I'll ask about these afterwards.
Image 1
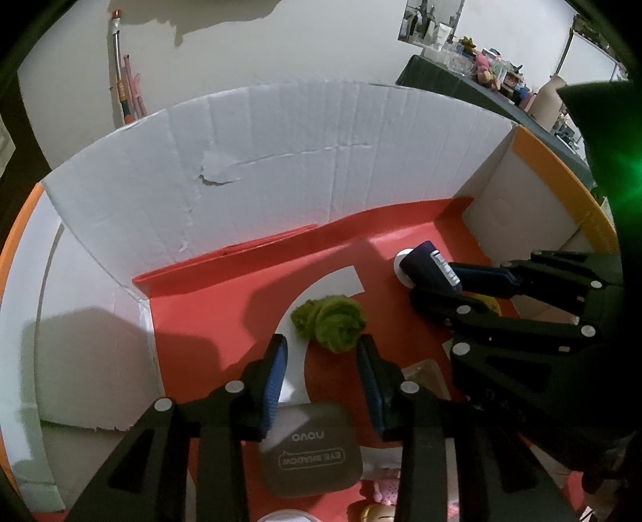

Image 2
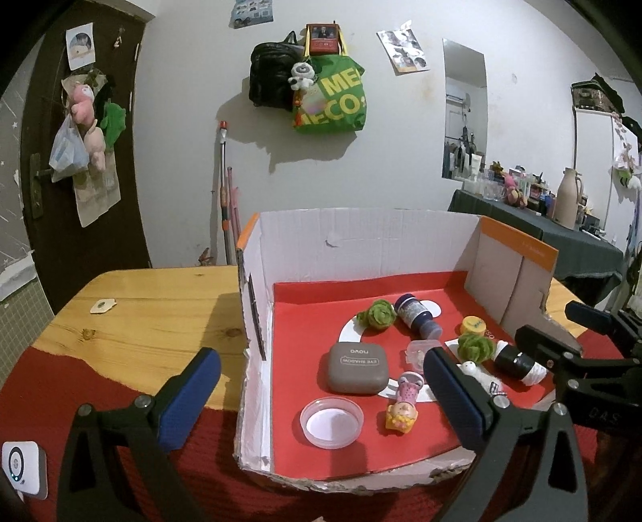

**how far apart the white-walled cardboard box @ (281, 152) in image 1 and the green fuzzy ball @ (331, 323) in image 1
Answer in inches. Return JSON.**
{"estimate_in": 3.2}

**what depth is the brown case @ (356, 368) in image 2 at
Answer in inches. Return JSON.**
{"estimate_in": 6.9}

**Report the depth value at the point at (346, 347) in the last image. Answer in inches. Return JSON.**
{"estimate_in": 7.7}

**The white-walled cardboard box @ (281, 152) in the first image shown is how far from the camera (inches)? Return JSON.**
{"estimate_in": 3.8}

